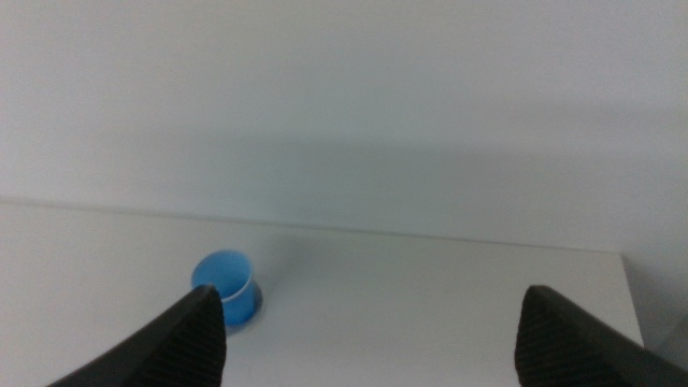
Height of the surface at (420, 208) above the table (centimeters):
6
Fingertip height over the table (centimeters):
46
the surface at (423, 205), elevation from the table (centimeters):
7
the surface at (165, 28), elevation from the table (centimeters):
32
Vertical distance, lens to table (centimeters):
56
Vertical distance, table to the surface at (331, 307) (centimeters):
0
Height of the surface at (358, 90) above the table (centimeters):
25
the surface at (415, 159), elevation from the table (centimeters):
15
